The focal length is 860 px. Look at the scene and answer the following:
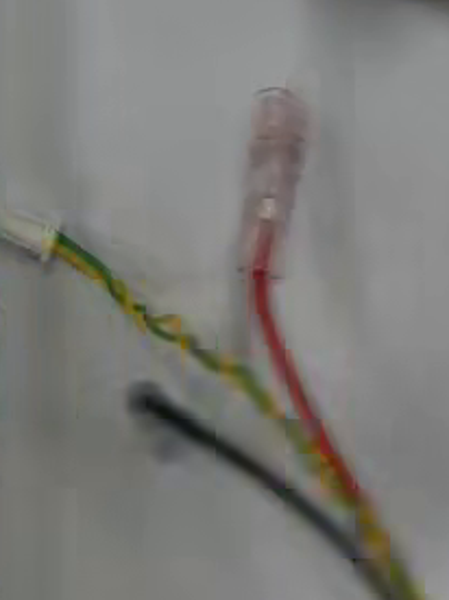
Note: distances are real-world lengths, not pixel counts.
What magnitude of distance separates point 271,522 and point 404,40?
69 millimetres

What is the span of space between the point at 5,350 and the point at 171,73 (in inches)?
1.81

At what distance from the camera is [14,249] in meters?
0.124

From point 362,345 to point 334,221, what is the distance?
0.057 feet

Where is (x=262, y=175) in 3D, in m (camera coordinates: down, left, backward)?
(-0.016, -0.005, -0.116)

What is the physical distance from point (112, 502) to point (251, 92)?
62 mm

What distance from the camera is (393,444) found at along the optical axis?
0.118 metres

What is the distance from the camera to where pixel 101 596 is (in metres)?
0.132

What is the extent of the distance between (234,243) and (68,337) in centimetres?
2.8

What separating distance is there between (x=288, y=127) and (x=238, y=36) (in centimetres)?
1.3

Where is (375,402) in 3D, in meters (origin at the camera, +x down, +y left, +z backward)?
(0.014, -0.021, -0.118)

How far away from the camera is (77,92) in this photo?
0.119 meters

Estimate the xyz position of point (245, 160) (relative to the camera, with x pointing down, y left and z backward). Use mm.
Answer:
(-18, -3, -116)

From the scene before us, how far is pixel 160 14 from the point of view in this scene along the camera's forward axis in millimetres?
115

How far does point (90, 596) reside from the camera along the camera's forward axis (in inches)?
5.19

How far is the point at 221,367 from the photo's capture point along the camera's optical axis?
0.121 meters

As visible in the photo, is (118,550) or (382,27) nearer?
(382,27)

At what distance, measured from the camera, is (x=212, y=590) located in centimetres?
12.8

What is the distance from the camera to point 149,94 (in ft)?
0.383
